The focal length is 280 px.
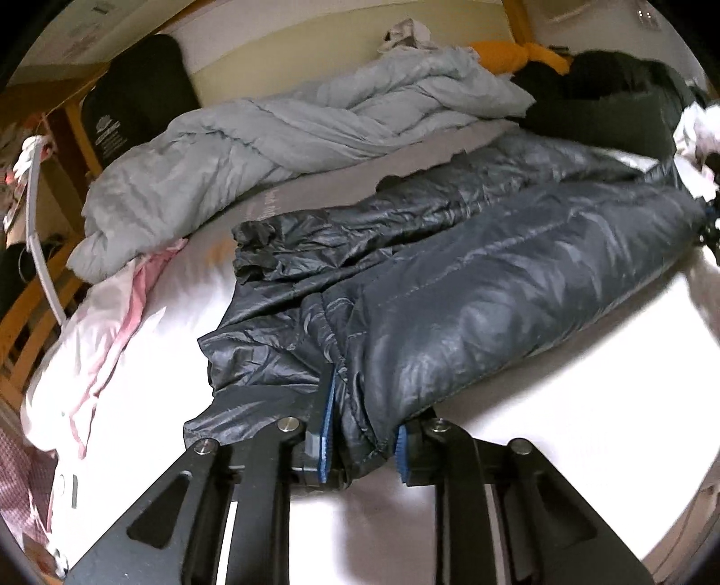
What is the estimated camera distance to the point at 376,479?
136 millimetres

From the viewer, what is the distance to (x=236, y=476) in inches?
2.53

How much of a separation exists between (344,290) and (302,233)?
0.309 feet

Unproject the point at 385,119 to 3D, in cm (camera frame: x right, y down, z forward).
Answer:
(7.2, -46.7, 59.9)

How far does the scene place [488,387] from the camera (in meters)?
0.16

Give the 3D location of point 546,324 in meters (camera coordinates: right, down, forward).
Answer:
(0.078, 0.010, 0.095)

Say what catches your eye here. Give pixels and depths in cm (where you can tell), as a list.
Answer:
- crumpled pale grey duvet [278,148]: 60.4 cm
- white bed sheet [562,404]: 12.8 cm
- pink-and-white cloth [103,315]

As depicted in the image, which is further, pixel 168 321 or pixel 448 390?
pixel 168 321

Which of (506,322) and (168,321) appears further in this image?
(168,321)

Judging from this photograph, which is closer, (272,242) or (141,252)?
(272,242)

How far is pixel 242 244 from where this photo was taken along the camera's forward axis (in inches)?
9.60

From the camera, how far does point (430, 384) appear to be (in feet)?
0.30

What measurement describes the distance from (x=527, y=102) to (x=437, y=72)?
342mm

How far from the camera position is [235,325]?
17.6 centimetres

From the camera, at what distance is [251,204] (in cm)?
64.7

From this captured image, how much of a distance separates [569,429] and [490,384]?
0.06 meters

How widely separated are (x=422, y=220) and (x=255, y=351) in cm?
16.6

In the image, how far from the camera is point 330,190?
0.54m
